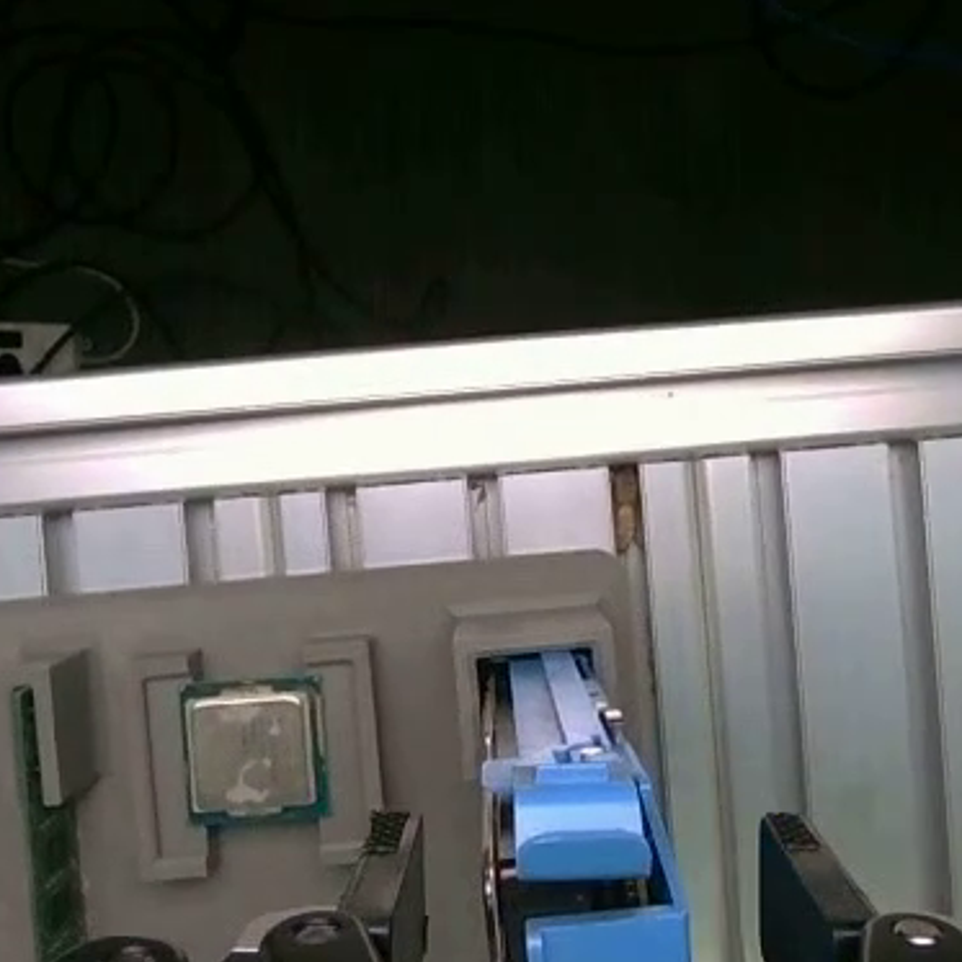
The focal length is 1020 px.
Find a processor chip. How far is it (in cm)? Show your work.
Pixel: (251, 731)
Opposite edges: (249, 681), (258, 817)
Size in the image = sqrt((258 - 249)**2 + (817 - 681)**2) = 136 px
Physical size ~ 3.6 cm
Distance = focal length * physical size / size in the image = 1020 * 3.6 / 136 = 27.0 cm
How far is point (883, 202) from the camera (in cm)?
113.4
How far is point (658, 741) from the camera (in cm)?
29.1
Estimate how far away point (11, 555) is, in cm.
28.4
